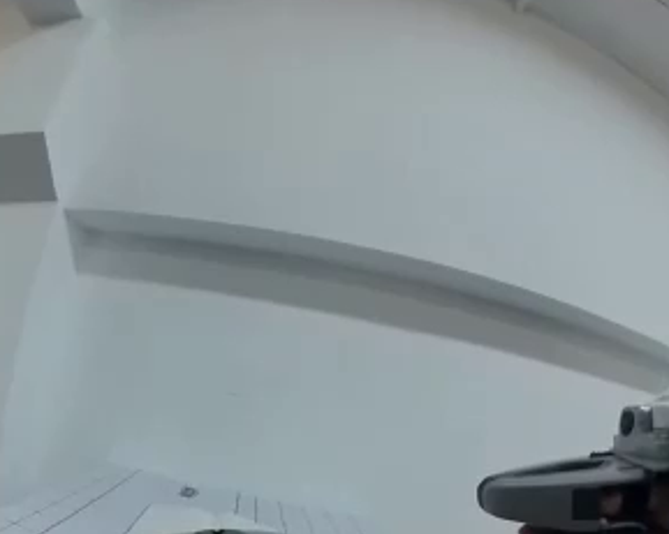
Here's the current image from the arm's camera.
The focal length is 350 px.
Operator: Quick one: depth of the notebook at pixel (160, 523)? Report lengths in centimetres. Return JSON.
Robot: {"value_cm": 47.7}
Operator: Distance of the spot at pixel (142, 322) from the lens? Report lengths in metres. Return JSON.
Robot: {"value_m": 0.913}
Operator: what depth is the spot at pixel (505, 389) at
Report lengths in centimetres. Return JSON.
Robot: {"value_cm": 112.7}
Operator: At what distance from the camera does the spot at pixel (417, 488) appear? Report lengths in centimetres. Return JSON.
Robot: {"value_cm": 94.2}
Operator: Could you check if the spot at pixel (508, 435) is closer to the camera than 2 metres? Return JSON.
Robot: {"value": true}
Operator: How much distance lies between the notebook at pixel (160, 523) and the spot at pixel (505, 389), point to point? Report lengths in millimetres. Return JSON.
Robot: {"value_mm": 1108}
